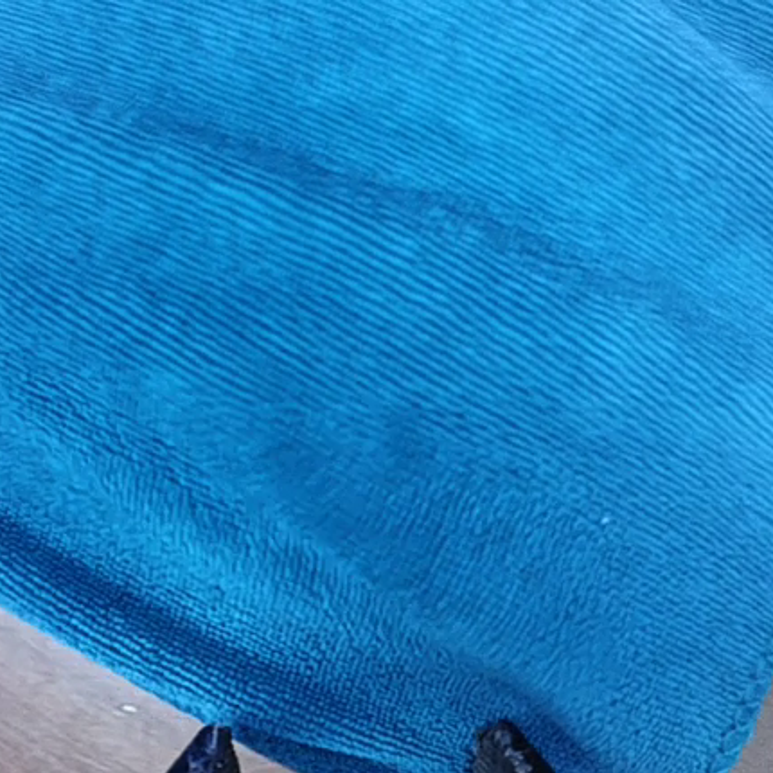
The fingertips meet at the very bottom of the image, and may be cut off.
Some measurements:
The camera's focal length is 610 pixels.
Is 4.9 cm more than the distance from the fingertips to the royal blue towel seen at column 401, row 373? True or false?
False
